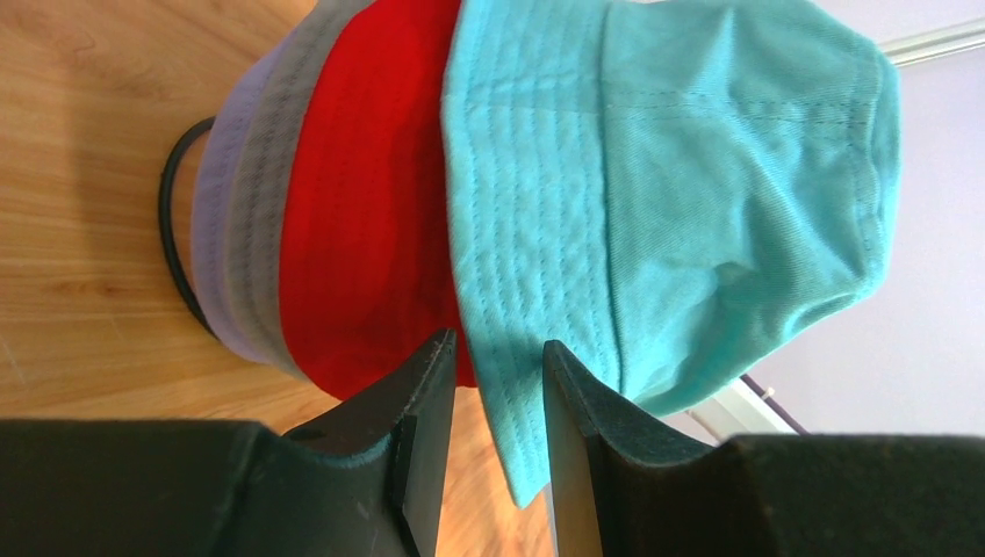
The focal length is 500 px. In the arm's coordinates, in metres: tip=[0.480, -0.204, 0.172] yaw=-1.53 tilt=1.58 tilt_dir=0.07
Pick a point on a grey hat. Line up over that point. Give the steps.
Grey hat: at (261, 199)
Going straight down, the gripper lands at: (499, 345)
Error right in the image ~ -0.052 m
Error up in the image ~ 0.034 m
Image right, in the arm's axes = (cos(yaw), sin(yaw)) = (cos(-1.53), sin(-1.53)) = (0.041, -0.999)
Image up, in the arm's axes = (-sin(yaw), cos(yaw)) = (0.999, 0.041)
Move = error right * image right + error up * image up = -0.052 * (0.041, -0.999) + 0.034 * (0.999, 0.041) = (0.032, 0.053) m
Target = tip + move = (0.480, -0.204) + (0.032, 0.053) = (0.512, -0.151) m
Distance to move = sqrt(0.032**2 + 0.053**2) = 0.062 m
Lined up before the move (within 0.02 m)? 0.062 >= 0.02, so no
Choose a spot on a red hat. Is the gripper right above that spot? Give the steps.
Red hat: at (360, 232)
Going straight down, the gripper lands at: (499, 345)
Error right in the image ~ -0.039 m
Error up in the image ~ 0.019 m
Image right, in the arm's axes = (cos(yaw), sin(yaw)) = (cos(-1.53), sin(-1.53)) = (0.041, -0.999)
Image up, in the arm's axes = (-sin(yaw), cos(yaw)) = (0.999, 0.041)
Move = error right * image right + error up * image up = -0.039 * (0.041, -0.999) + 0.019 * (0.999, 0.041) = (0.017, 0.040) m
Target = tip + move = (0.480, -0.204) + (0.017, 0.040) = (0.497, -0.164) m
Distance to move = sqrt(0.017**2 + 0.040**2) = 0.043 m
Lined up (within 0.02 m)? 0.043 >= 0.02, so no
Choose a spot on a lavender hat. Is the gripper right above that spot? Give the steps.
Lavender hat: at (216, 221)
Going straight down, the gripper lands at: (499, 345)
Error right in the image ~ -0.048 m
Error up in the image ~ 0.036 m
Image right, in the arm's axes = (cos(yaw), sin(yaw)) = (cos(-1.53), sin(-1.53)) = (0.041, -0.999)
Image up, in the arm's axes = (-sin(yaw), cos(yaw)) = (0.999, 0.041)
Move = error right * image right + error up * image up = -0.048 * (0.041, -0.999) + 0.036 * (0.999, 0.041) = (0.034, 0.049) m
Target = tip + move = (0.480, -0.204) + (0.034, 0.049) = (0.514, -0.155) m
Distance to move = sqrt(0.034**2 + 0.049**2) = 0.060 m
Lined up (within 0.02 m)? 0.060 >= 0.02, so no
